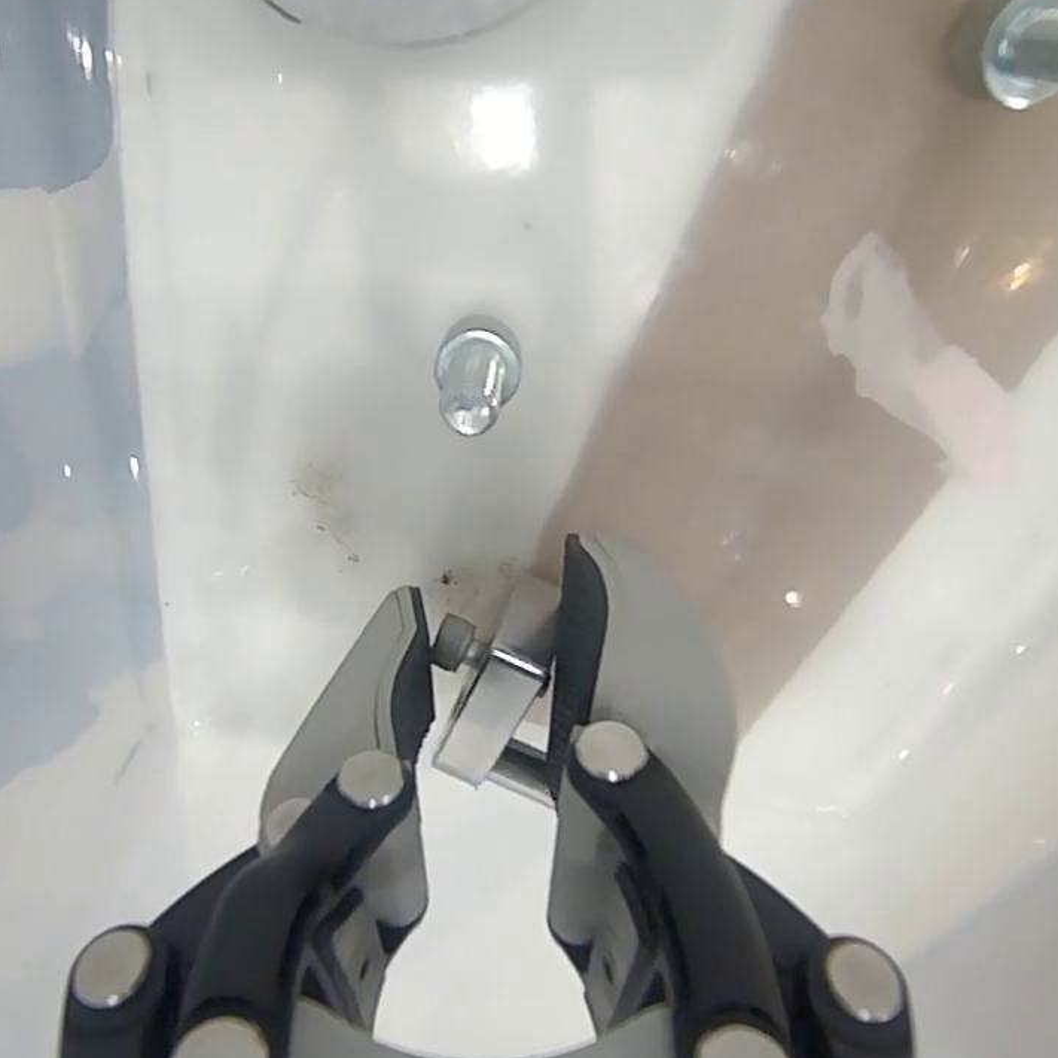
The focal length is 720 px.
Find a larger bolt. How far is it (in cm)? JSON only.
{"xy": [1043, 48], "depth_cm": 7.5}
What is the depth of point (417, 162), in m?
0.09
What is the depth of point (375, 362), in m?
0.11
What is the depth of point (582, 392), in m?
0.11
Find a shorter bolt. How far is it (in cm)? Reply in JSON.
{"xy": [475, 377], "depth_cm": 11.0}
